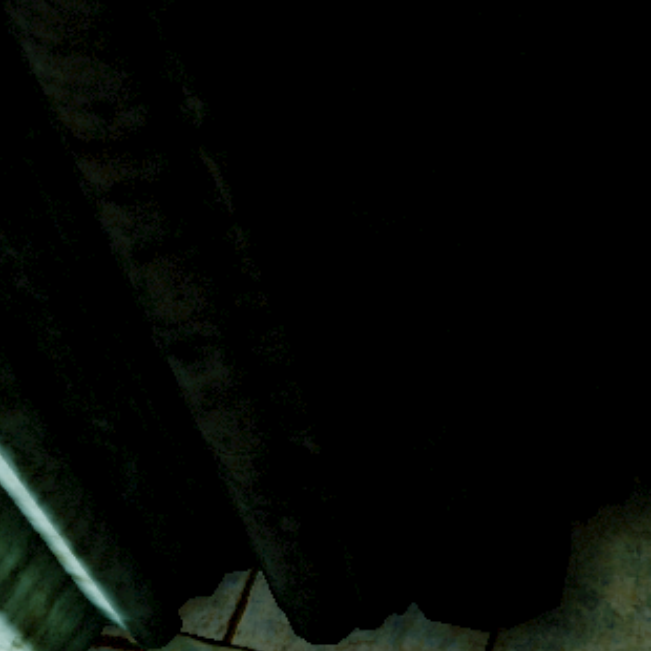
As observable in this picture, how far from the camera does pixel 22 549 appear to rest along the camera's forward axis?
1.45m

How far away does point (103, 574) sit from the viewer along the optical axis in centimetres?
140

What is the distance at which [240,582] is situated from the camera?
65.3 inches

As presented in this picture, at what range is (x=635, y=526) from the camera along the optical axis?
58.2 inches

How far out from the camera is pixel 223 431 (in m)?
1.14

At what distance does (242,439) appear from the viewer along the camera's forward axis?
3.76ft

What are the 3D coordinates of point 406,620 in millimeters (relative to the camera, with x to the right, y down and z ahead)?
(186, 682, 1438)

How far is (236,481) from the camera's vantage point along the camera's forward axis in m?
1.21

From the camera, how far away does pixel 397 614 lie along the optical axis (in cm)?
146

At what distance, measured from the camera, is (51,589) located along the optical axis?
1506mm
